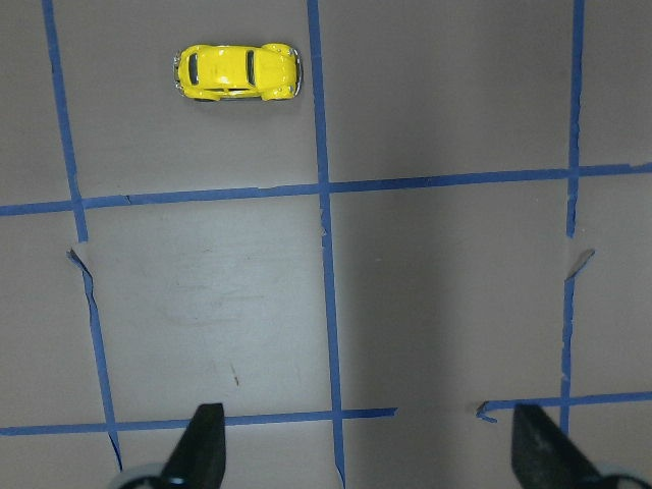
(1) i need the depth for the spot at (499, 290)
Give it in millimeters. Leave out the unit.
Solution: 476
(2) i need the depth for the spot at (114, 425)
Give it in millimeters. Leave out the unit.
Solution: 501
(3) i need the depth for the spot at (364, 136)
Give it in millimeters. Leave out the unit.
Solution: 449
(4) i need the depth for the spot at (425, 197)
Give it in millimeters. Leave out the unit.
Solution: 459
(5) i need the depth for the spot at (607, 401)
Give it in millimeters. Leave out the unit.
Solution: 499
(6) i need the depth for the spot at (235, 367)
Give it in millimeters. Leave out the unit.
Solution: 490
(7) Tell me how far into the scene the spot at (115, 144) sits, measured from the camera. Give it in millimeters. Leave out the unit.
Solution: 449
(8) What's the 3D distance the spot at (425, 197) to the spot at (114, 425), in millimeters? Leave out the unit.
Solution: 404
